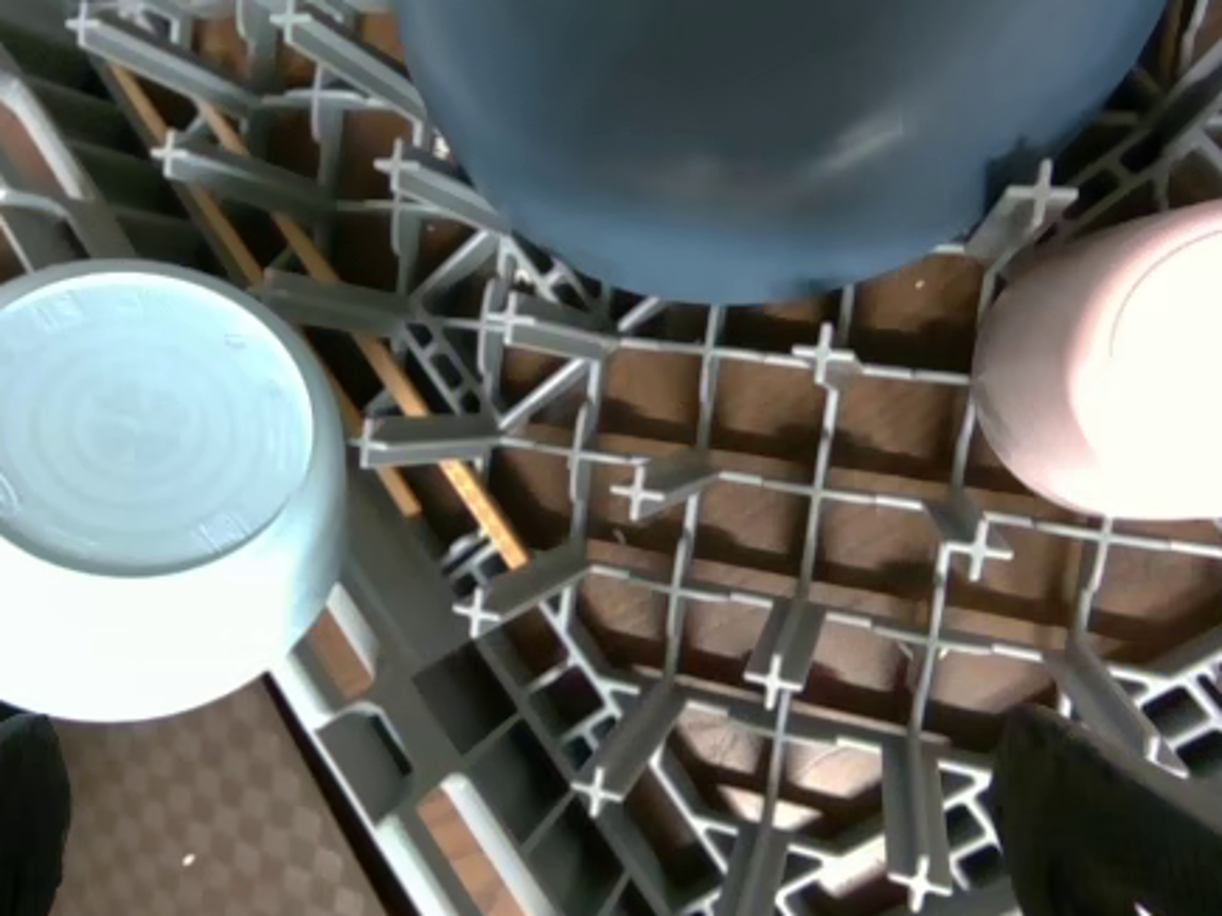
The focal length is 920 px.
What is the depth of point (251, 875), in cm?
37.6
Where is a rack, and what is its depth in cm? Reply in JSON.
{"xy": [765, 599], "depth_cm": 28.8}
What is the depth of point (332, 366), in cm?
33.9
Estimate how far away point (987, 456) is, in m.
0.27
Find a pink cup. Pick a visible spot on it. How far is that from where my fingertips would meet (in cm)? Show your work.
Where the fingertips would meet: at (528, 788), depth ≈ 9.5 cm
Pink cup: at (1186, 349), depth ≈ 15.7 cm
Forward = object depth − fingertip depth = 15.7 − 9.5 = 6.2 cm
Right of the fingertips ≈ 11.4 cm
Down from the fingertips ≈ -5.3 cm
Straight-line distance = √(forward² + right² + down²) = √(6.2² + 11.4² + (-5.3)²) = 14.0 cm
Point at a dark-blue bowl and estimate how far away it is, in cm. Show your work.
Position in the image: (765, 94)
Edge pixels: (439, 127), (1077, 127)
Size in the image = 1077 − 439 = 638 px
True size ≈ 14.9 cm
Distance = focal length × true size ÷ size in the image = 920 × 14.9 ÷ 638 = 21.5 cm
